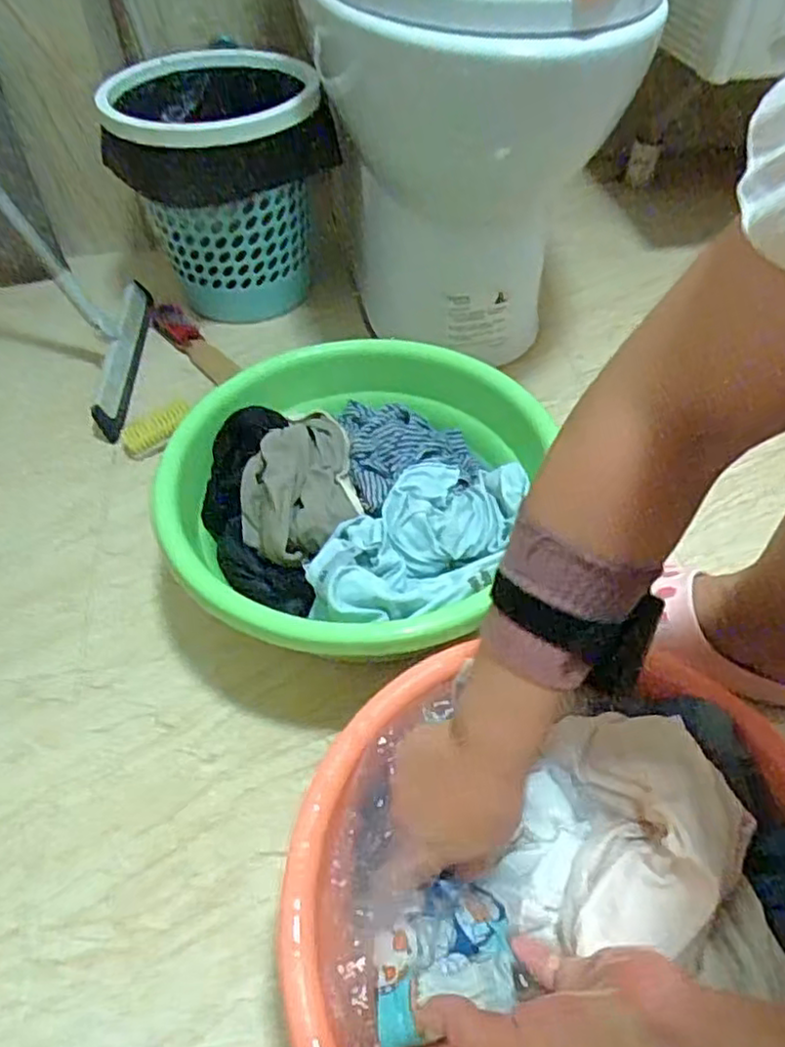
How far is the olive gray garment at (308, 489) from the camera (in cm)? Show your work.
Edge pixels: (301, 417), (301, 563)
True size ≈ 13.9 cm
Size in the image = 563 - 417 = 146 px
Focal length ≈ 670 px
Depth = focal length × true size / size in the image = 670 × 13.9 / 146 = 63.8 cm
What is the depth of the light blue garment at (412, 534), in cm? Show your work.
Edge pixels: (306, 565), (499, 564)
True size ≈ 17.0 cm
Size in the image = √((499 - 306)² + (565 - 564)²) = 193 px
Depth = focal length × true size / size in the image = 670 × 17.0 / 193 = 59.0 cm
